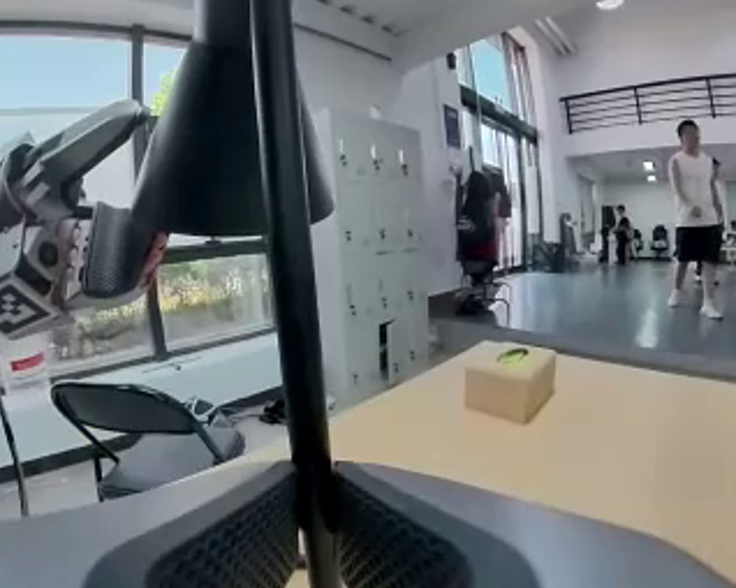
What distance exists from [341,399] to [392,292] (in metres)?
0.769

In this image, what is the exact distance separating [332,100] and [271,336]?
1808 millimetres

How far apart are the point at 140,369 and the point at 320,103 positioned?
7.135 ft

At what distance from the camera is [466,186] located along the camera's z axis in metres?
2.961

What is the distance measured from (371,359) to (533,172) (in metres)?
5.067

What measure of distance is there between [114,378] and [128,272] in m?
1.968

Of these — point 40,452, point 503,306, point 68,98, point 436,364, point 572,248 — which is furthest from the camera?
point 572,248

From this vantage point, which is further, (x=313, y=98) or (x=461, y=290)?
(x=461, y=290)

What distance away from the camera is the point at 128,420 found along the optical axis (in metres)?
0.716

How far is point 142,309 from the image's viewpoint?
1.870 meters

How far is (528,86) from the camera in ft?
18.321

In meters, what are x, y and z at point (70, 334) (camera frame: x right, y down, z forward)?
(-1.677, 0.243, 1.563)

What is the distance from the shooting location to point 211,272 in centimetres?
221.1

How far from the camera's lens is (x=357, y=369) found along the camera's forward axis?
7.118 feet

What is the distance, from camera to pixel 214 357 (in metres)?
2.027

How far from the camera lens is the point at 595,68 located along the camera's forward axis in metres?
5.367

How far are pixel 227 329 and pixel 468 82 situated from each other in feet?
13.970

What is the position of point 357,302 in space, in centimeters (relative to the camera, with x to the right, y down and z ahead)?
(-6.2, 5.1, 212.9)

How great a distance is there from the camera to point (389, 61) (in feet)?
9.254

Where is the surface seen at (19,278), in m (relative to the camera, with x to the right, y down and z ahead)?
(-0.221, -0.009, 0.159)

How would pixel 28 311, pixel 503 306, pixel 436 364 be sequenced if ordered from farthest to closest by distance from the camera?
pixel 503 306, pixel 436 364, pixel 28 311

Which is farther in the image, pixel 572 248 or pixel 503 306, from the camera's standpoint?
pixel 572 248

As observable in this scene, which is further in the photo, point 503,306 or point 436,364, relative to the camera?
point 503,306
